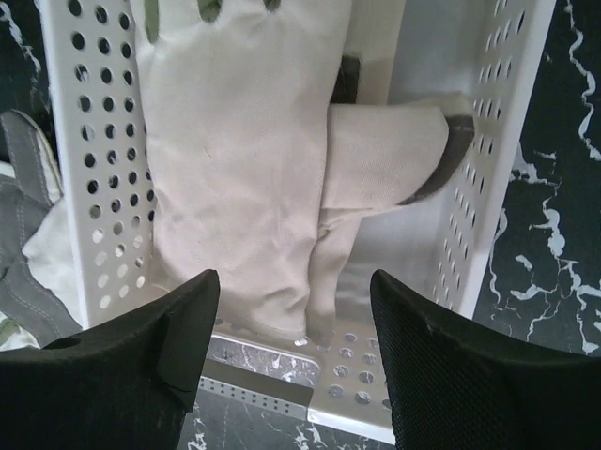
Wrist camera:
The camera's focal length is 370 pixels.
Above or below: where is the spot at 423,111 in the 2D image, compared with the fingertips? above
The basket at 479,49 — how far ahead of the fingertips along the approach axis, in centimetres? 11.2 cm
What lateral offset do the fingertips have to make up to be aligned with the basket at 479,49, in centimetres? right by 9.5 cm
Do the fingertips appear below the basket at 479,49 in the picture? yes
